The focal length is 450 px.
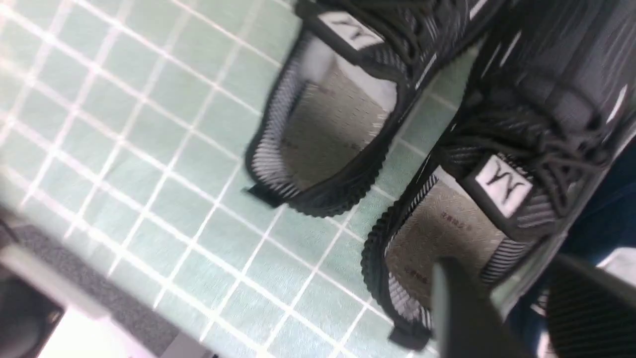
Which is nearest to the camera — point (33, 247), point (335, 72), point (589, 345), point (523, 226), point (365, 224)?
point (589, 345)

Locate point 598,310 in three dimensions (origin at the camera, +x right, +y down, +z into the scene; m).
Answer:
(0.052, 0.023, 0.086)

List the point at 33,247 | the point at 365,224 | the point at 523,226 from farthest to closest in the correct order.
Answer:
the point at 33,247 > the point at 365,224 > the point at 523,226

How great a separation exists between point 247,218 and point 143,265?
0.101 metres

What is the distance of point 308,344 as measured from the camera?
360 millimetres

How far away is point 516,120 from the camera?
0.811 ft

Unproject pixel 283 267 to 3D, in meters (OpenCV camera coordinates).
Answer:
(-0.035, 0.064, 0.360)

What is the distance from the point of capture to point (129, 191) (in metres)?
0.378

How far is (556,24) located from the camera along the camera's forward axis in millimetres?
265

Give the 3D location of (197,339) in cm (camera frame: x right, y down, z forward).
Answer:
(-10.9, 12.7, 37.8)

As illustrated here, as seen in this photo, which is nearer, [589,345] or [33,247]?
[589,345]

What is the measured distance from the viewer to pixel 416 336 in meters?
0.267

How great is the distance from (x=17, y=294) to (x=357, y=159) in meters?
0.329

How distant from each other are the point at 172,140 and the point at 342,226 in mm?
156

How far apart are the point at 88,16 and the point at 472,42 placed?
0.308m

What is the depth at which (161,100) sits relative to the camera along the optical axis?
0.370 m

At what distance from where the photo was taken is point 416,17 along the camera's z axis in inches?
10.08

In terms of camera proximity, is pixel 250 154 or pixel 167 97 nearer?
pixel 250 154

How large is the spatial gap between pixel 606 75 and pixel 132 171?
0.348 metres

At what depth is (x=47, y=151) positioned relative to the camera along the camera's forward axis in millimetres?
388

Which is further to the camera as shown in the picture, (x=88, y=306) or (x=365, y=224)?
(x=88, y=306)

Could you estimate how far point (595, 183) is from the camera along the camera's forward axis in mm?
264

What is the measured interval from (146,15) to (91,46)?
55 mm
